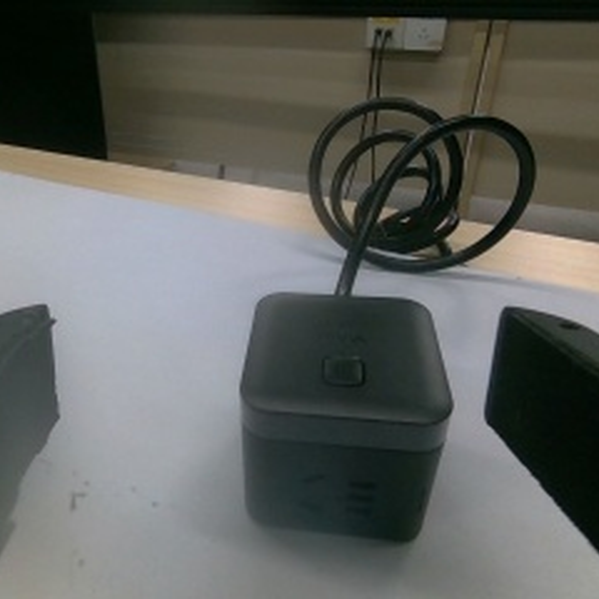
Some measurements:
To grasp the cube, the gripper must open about 5.6cm.
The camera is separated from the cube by 14.7cm.
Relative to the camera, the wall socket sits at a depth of 120.4cm.
